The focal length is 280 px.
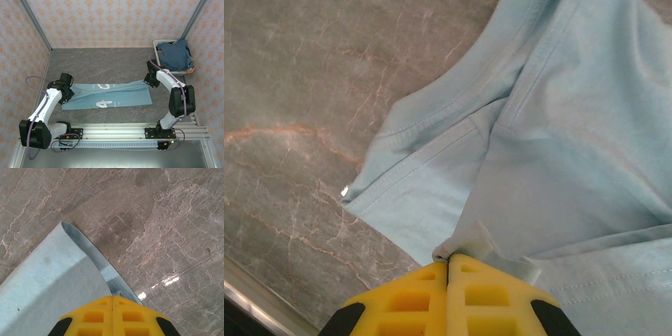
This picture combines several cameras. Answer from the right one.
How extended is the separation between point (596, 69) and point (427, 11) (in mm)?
116

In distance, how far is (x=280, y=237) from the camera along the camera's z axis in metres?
0.201

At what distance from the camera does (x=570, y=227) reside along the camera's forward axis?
0.195 m

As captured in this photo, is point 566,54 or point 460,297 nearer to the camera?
point 460,297

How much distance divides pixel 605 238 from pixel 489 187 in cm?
9.3

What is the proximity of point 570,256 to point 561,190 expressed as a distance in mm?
49

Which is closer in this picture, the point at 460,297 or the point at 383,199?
the point at 460,297

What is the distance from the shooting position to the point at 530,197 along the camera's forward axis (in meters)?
0.190

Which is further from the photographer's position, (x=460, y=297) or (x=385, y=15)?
(x=385, y=15)

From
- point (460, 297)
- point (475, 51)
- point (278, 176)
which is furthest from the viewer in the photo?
point (278, 176)

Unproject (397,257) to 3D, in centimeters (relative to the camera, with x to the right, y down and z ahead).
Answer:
(-3.4, 6.5, 20.0)

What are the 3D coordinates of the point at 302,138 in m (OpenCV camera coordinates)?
(-0.099, -0.021, 0.189)

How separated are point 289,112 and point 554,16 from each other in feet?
0.599

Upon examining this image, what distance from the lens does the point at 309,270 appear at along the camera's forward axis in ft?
0.669

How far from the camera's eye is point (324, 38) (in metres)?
0.179

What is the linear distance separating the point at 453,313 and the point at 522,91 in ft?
0.504

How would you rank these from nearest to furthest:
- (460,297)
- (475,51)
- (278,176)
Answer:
1. (460,297)
2. (475,51)
3. (278,176)

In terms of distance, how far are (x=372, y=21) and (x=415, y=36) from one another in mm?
30

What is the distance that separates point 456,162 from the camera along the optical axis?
18.3 centimetres

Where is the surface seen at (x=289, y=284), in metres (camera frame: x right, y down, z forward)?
(-0.117, 0.087, 0.206)

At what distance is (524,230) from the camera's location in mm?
193

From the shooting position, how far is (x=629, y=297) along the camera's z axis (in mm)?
194

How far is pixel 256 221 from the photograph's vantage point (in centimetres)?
20.0
